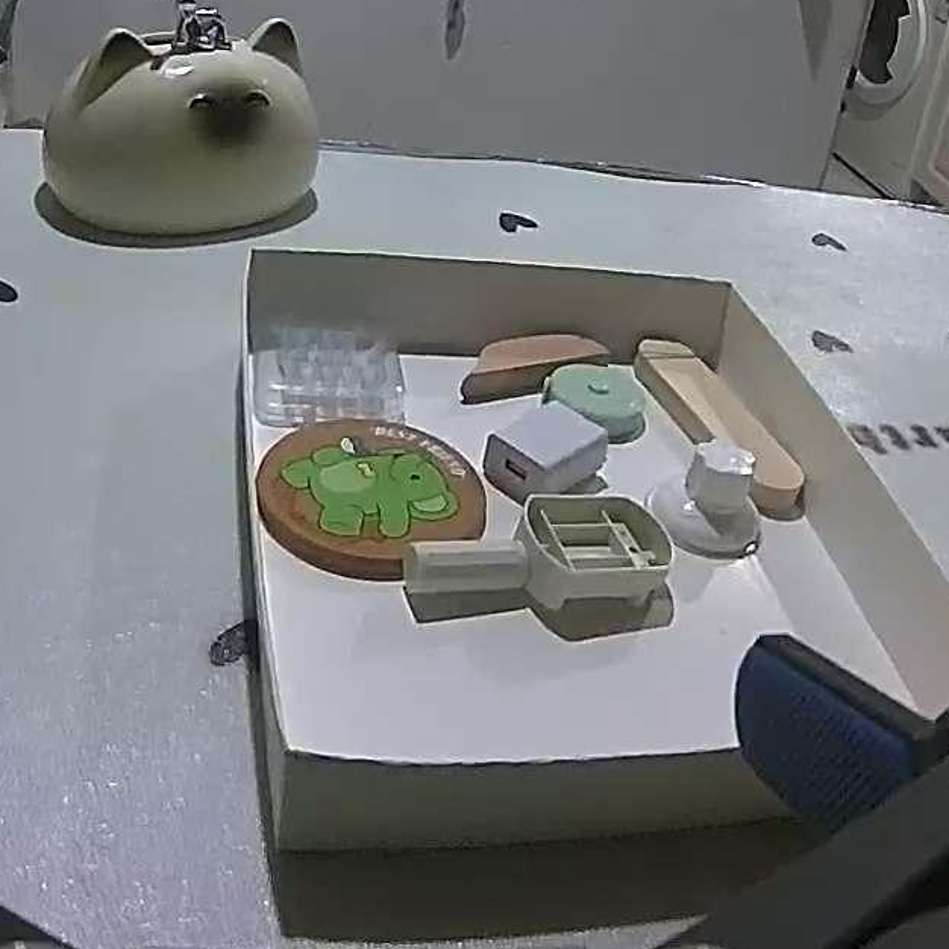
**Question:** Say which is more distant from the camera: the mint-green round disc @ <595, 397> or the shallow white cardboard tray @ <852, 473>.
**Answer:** mint-green round disc

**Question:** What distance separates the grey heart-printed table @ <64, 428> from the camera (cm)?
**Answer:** 49.2

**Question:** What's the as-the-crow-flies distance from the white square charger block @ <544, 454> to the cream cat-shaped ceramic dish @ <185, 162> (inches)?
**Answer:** 11.2

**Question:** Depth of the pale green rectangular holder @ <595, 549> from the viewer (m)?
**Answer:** 0.447

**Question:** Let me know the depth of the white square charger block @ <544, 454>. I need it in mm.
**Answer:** 475

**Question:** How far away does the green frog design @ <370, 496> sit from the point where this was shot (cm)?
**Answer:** 46.1

